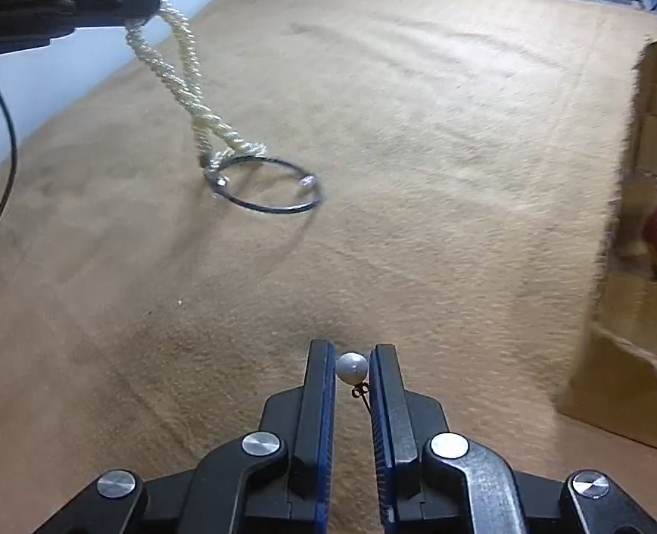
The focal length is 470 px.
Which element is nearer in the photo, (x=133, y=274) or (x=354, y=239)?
(x=354, y=239)

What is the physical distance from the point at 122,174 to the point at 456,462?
0.367 metres

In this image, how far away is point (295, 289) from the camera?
0.246m

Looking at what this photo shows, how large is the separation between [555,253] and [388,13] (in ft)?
1.277

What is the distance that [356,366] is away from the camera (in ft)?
0.400

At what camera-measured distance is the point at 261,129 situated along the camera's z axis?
1.180 feet

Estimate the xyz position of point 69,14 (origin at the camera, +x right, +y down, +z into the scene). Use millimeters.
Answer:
(-131, -122, 180)

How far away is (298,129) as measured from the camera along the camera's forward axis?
349 millimetres

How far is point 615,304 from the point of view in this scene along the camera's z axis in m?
0.188

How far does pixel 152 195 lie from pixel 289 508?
0.306 metres

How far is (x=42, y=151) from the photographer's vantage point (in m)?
0.443

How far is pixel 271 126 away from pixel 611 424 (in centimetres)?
31.5

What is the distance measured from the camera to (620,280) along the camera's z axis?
0.639 feet

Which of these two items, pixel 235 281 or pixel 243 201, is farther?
pixel 243 201

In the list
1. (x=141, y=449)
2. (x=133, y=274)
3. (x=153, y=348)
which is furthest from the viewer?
(x=133, y=274)

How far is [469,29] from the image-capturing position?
0.416 metres

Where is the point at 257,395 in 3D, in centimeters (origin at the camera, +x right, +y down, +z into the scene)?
(-3.3, 6.0, 21.0)

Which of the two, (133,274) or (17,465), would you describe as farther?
(133,274)

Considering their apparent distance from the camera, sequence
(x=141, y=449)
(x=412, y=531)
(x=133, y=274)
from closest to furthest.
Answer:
(x=412, y=531)
(x=141, y=449)
(x=133, y=274)

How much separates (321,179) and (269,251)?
65 millimetres

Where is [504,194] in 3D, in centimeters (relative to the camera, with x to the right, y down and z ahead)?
(10.4, -4.2, 26.1)

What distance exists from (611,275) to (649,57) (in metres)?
0.164

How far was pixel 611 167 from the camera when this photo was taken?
254 mm
